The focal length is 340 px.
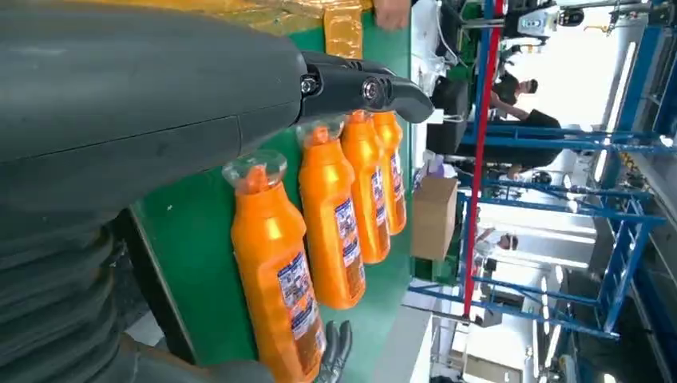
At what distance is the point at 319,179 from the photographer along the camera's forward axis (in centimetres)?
42.3

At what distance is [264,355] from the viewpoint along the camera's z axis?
0.39 m

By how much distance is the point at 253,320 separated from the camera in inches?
14.68

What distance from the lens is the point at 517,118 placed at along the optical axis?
231.0 centimetres

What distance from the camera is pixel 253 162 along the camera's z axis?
326mm

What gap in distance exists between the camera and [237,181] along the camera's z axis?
326mm
